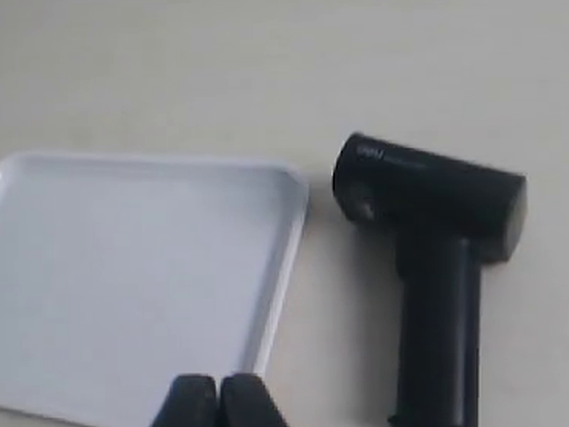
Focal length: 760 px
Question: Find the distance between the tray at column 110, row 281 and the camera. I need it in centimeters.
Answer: 49.2cm

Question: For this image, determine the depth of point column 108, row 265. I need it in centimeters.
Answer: 50.0cm

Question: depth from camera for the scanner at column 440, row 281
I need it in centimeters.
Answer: 39.0cm

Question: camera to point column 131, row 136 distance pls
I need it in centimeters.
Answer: 56.5cm

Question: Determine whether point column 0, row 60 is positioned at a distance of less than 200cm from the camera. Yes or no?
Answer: yes

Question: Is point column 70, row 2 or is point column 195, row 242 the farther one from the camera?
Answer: point column 70, row 2

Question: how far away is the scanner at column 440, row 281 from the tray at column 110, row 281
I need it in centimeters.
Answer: 21.8cm

